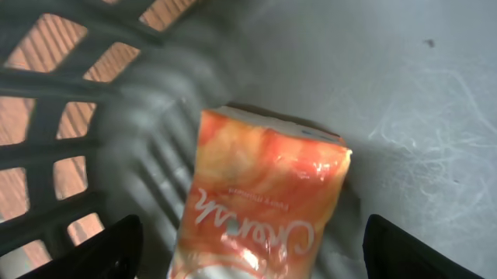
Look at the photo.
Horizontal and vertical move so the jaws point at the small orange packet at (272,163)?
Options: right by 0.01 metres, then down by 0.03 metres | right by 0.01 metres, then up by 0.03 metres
right by 0.01 metres, then up by 0.03 metres
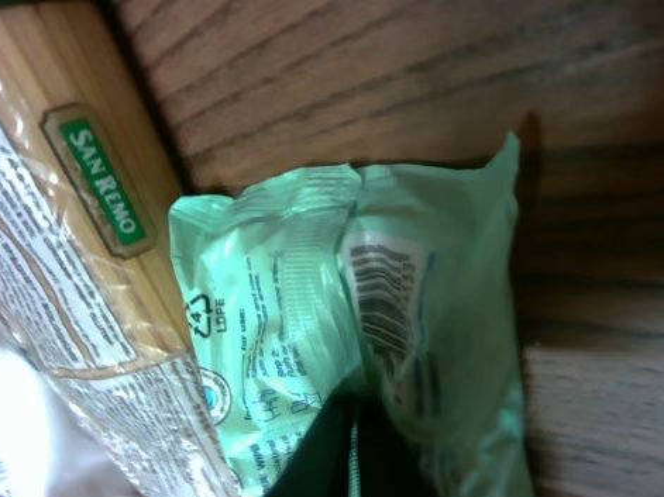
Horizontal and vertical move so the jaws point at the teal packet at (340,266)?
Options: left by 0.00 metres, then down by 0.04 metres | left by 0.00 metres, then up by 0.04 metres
left by 0.00 metres, then up by 0.04 metres
